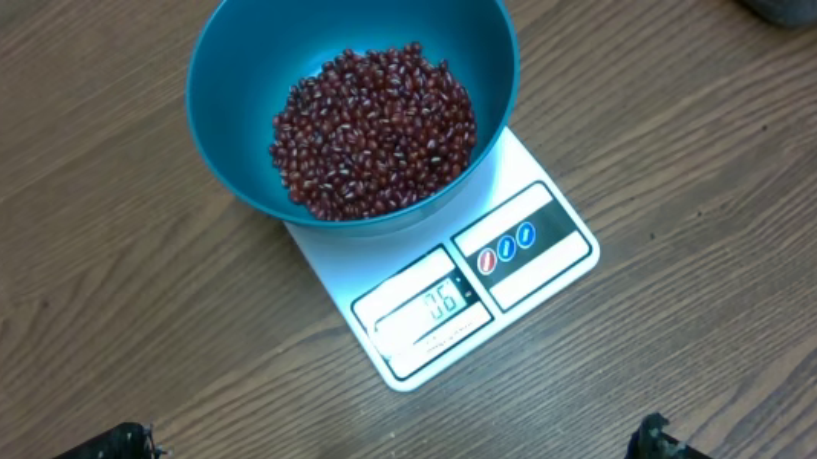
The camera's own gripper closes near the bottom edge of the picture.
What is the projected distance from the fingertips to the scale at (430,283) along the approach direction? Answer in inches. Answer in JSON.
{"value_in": 7.7}
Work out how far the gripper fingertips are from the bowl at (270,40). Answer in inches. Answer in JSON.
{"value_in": 10.9}
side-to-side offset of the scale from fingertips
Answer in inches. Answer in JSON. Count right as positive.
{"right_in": 0.8}
